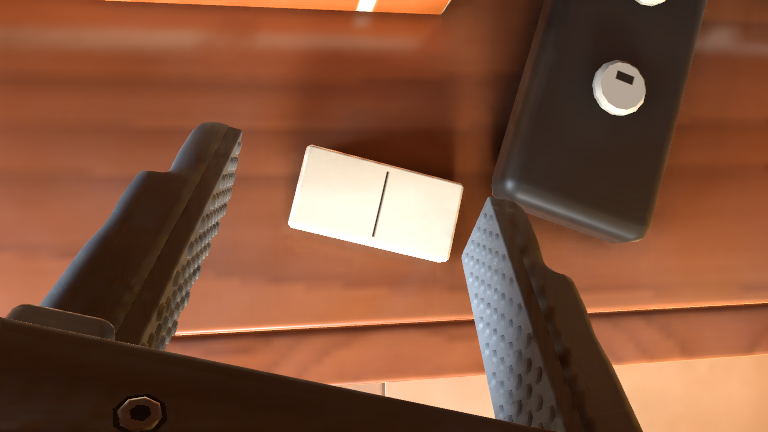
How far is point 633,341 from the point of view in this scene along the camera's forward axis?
206 millimetres

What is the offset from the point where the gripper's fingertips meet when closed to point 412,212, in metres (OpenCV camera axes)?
(0.014, 0.004, 0.016)

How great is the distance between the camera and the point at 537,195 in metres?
0.168

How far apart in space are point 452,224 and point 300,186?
0.044 m

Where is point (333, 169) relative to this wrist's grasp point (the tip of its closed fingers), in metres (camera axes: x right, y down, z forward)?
(-0.008, -0.008, 0.014)

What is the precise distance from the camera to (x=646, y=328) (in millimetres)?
207

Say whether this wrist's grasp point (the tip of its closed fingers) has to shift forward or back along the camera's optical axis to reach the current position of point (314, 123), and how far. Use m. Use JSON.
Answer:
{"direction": "forward", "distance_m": 0.023}

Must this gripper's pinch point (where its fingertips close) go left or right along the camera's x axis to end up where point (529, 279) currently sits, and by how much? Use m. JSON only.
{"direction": "right", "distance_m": 0.036}

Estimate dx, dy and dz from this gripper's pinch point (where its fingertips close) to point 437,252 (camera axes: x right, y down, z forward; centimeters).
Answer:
(2.1, 1.5, 1.7)

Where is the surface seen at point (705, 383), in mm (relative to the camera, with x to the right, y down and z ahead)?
(474, 247, 890)

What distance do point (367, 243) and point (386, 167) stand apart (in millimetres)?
22

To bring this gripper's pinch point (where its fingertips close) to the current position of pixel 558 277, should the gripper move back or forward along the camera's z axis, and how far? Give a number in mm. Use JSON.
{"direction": "back", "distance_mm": 26}

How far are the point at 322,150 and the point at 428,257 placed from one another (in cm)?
4.2

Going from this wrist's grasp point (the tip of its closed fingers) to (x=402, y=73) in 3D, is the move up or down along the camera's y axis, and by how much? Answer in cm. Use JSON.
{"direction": "up", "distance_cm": 3.8}

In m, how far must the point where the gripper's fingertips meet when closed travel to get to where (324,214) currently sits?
0.016

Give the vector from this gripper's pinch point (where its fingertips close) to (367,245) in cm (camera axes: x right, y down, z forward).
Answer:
(0.2, 1.3, 2.1)

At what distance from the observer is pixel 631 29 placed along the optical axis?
17.7 centimetres

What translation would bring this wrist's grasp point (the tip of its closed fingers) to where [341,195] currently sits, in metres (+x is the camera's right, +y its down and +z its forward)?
(-0.005, -0.001, 0.013)

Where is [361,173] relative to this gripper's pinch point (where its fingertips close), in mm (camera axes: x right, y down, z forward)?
(0, -7, 15)

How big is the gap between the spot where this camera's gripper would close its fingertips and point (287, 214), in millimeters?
29
